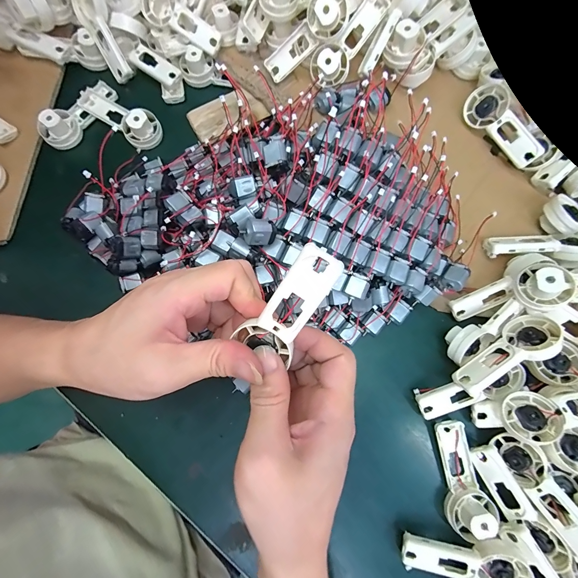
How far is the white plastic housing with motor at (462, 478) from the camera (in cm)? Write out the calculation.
Endpoints: (436, 423), (483, 540)
Physical span ≈ 10.9 cm
Span in pixels = √((483 − 436)² + (540 − 423)²) = 126 px
Focal length ≈ 300 px
Depth = focal length × physical span ÷ span in pixels = 300 × 10.9 ÷ 126 = 26.0 cm
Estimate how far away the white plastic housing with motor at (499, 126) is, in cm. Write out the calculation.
Endpoints: (475, 89), (527, 167)
Physical span ≈ 9.9 cm
Span in pixels = √((527 − 475)² + (167 − 89)²) = 94 px
Depth = focal length × physical span ÷ span in pixels = 300 × 9.9 ÷ 94 = 31.6 cm
